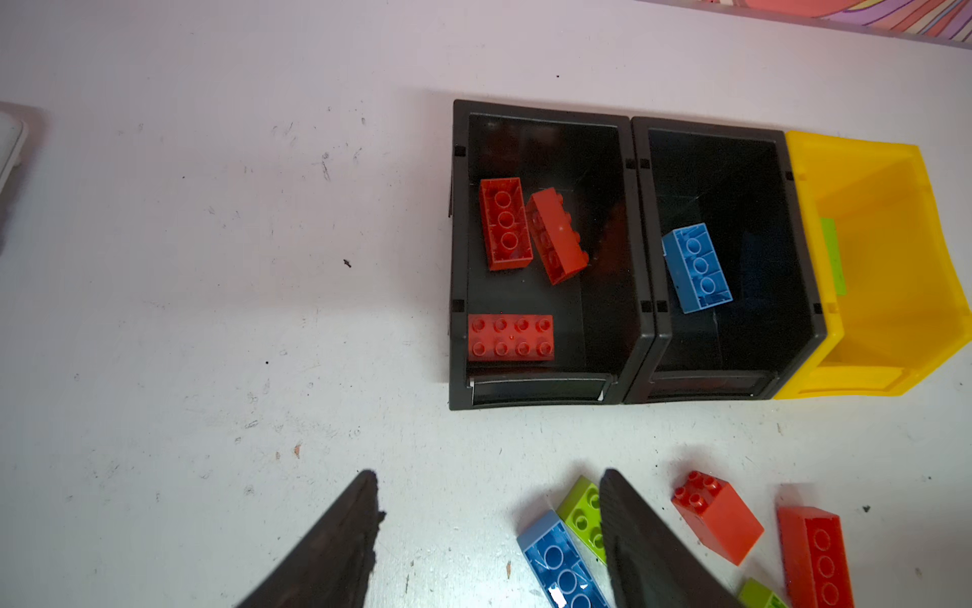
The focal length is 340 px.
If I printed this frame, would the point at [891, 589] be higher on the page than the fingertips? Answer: No.
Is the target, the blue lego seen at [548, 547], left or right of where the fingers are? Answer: right
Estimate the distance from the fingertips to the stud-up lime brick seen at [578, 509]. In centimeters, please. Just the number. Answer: 17.4
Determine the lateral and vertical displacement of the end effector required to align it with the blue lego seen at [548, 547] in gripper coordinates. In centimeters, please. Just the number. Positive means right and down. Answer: (4.1, 14.8)
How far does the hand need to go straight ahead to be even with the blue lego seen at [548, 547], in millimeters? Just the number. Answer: 69
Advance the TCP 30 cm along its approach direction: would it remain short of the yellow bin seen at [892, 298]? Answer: No.
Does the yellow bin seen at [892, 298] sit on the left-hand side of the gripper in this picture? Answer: No.
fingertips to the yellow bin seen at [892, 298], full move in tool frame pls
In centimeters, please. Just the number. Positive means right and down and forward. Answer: (32.7, 3.4, 17.8)
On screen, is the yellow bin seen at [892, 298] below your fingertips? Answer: No.
